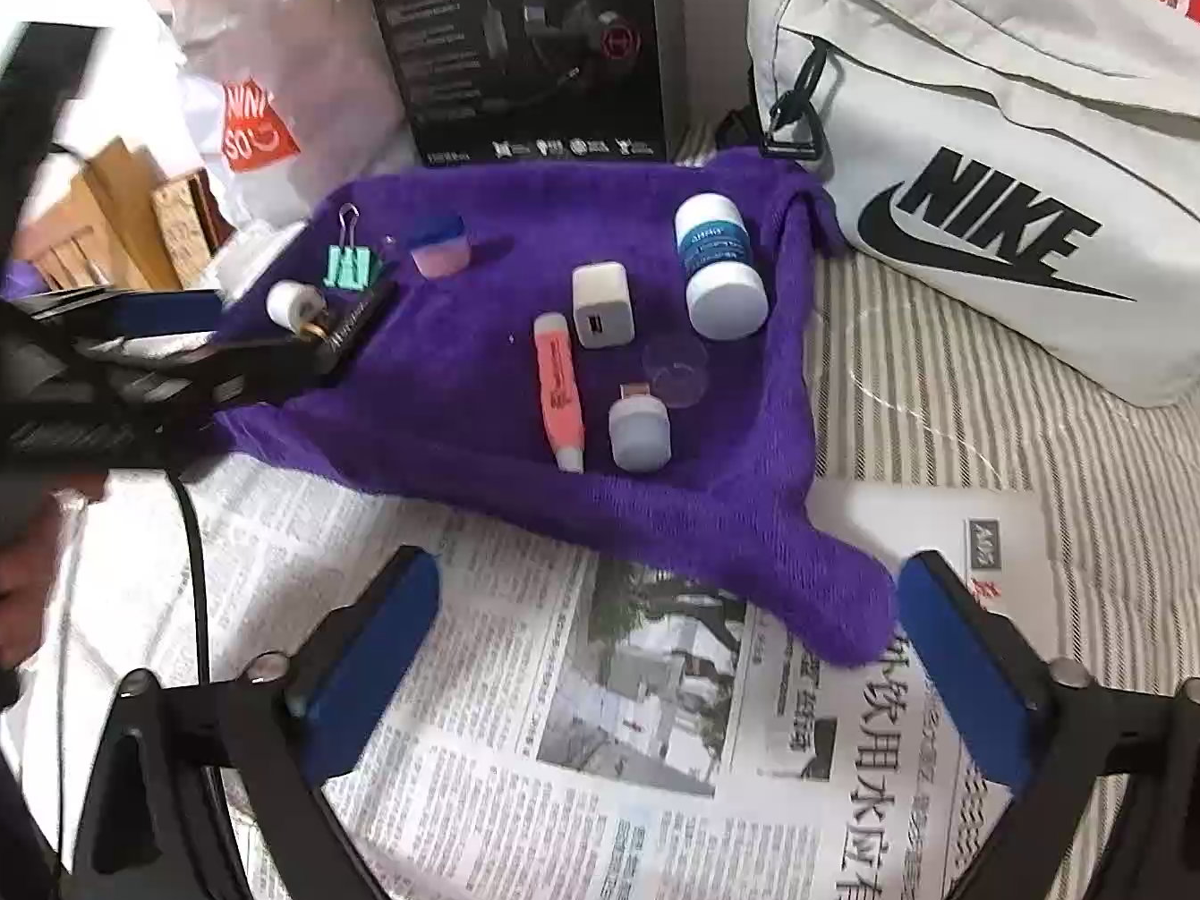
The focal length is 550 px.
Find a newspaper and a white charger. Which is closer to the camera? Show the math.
Newspaper: at (605, 754), depth ~ 15.4 cm
White charger: at (600, 285), depth ~ 24.7 cm
Depths: 15.4 < 24.7
Answer: newspaper
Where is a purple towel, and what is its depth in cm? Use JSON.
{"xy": [436, 406], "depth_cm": 24.4}
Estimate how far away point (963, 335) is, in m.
0.257
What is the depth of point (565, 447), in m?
0.214
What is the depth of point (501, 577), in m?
0.196
